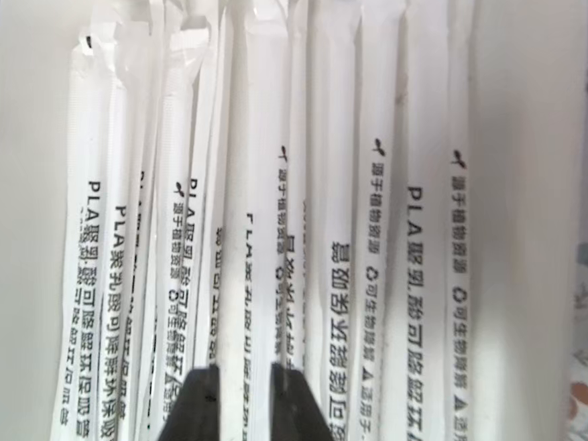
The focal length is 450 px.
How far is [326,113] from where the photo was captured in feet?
0.505

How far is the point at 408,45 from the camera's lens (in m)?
0.145

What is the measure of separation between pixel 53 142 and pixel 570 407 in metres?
0.199

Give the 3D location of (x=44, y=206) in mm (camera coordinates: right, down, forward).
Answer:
(-107, -6, 182)

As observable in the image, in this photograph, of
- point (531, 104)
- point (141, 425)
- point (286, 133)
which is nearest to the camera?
point (531, 104)

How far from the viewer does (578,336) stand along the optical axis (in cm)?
14.3

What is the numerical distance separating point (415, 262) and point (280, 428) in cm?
7.9

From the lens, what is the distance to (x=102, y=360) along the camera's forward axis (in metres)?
0.179

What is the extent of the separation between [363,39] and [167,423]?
119 mm

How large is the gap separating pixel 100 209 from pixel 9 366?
0.069 metres

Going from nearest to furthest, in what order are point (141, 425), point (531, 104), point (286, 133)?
point (531, 104), point (286, 133), point (141, 425)

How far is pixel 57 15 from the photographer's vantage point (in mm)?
163

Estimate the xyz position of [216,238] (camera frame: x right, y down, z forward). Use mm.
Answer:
(-29, 5, 167)

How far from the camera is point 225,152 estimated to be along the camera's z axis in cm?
16.4

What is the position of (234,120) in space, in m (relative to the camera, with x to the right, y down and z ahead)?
(-0.023, -0.036, 0.165)

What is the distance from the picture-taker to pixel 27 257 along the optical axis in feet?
0.589

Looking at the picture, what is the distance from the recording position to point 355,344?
162 mm

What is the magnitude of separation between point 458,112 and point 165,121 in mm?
104

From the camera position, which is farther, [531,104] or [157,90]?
[157,90]

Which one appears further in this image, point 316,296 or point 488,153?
point 316,296

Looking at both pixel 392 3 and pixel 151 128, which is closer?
pixel 392 3

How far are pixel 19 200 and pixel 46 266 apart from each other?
0.030 meters

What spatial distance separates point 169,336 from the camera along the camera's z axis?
0.578 ft
